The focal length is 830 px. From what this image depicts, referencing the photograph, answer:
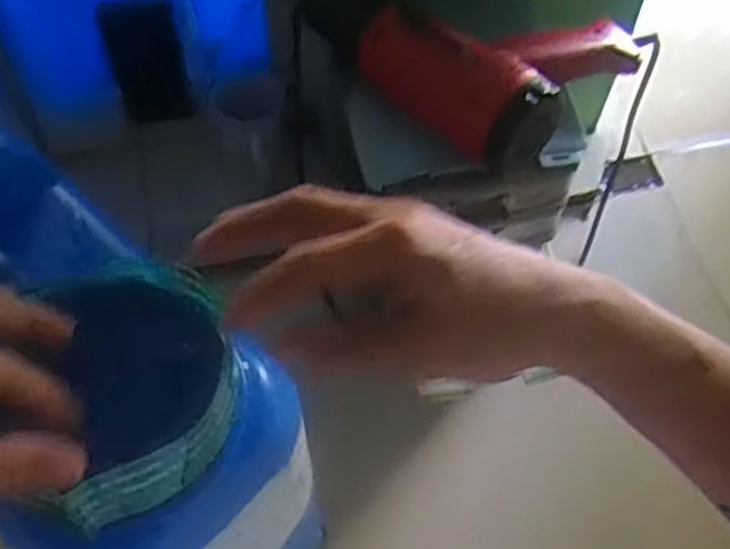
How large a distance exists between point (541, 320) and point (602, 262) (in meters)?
0.594

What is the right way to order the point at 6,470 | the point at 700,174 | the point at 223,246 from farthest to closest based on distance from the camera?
1. the point at 700,174
2. the point at 223,246
3. the point at 6,470

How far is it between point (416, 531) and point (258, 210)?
453mm

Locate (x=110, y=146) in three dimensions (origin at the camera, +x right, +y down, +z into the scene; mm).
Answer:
(-303, -152, 1004)

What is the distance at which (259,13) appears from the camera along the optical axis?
94.4 centimetres

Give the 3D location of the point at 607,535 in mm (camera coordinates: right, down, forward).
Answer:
(228, 244, 764)

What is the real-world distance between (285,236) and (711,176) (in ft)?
2.622

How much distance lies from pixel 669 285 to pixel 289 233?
0.641 m

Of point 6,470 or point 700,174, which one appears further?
point 700,174

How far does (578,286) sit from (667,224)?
2.189ft

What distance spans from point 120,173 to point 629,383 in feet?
2.621

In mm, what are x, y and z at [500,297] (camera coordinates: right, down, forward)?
(56, 9, 342)

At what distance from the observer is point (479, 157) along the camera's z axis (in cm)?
59.3

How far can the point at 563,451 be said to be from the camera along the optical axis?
0.769 meters

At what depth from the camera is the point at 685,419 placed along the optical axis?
350 millimetres

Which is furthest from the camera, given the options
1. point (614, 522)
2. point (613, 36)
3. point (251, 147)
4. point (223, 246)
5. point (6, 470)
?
point (251, 147)

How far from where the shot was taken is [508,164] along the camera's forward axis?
61.0 centimetres

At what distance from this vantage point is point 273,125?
35.15 inches

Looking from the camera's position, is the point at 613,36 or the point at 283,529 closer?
the point at 283,529

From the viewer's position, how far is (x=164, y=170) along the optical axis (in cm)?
102.7

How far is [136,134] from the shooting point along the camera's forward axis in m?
1.004

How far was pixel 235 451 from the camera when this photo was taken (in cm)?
41.9

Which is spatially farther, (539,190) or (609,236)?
(609,236)
